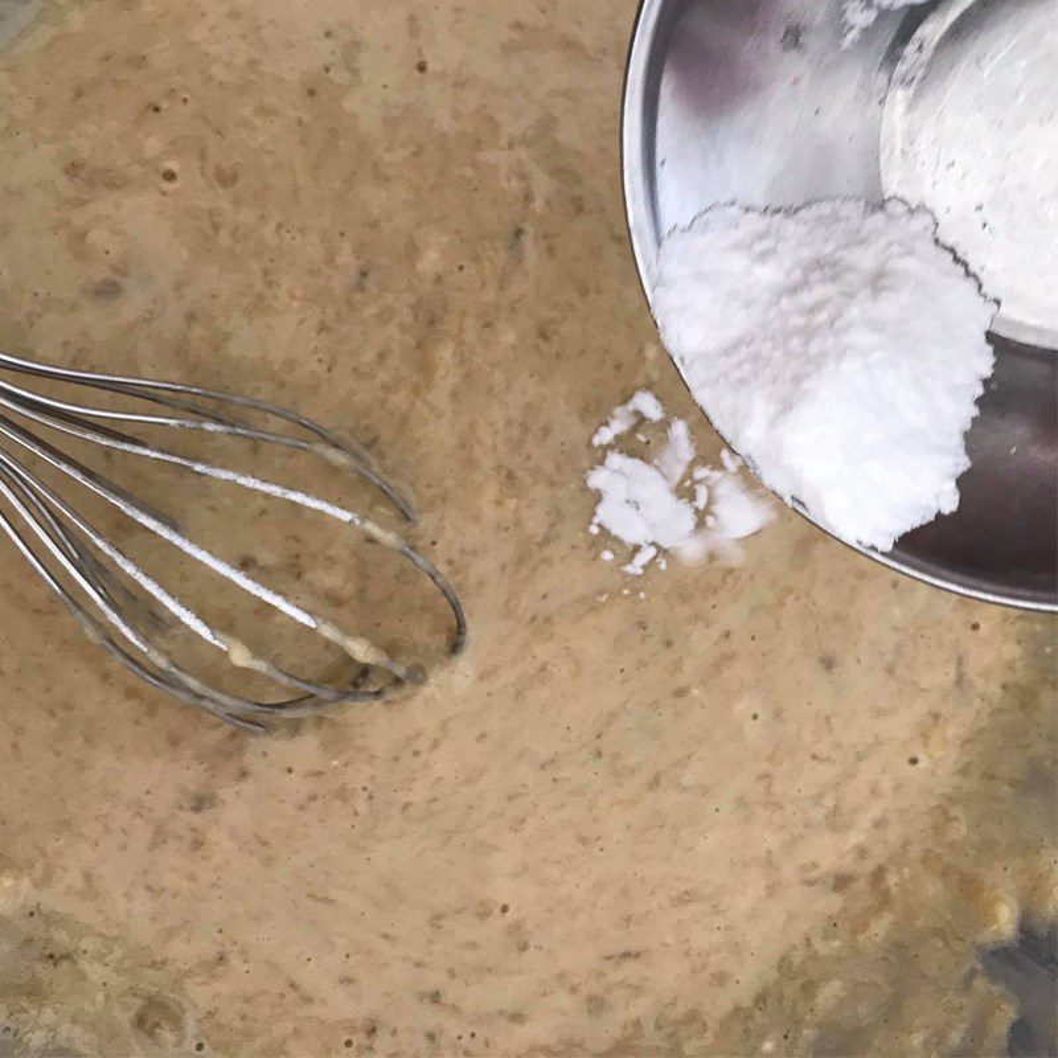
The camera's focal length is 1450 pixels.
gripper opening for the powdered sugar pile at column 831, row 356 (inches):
2.4
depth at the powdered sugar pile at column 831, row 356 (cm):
22.3
